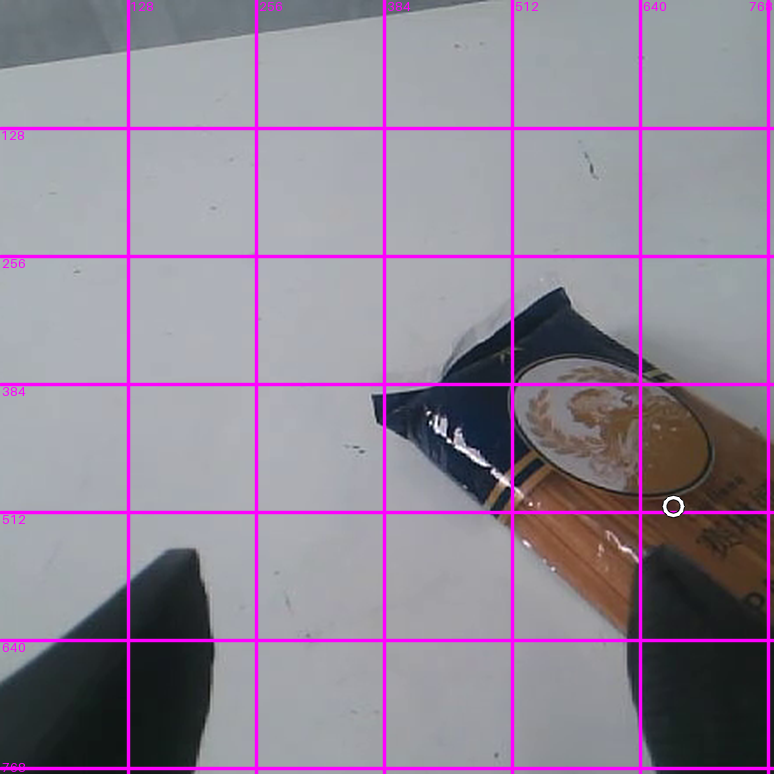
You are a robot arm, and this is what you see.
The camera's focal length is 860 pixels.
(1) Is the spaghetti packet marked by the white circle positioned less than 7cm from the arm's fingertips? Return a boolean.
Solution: False
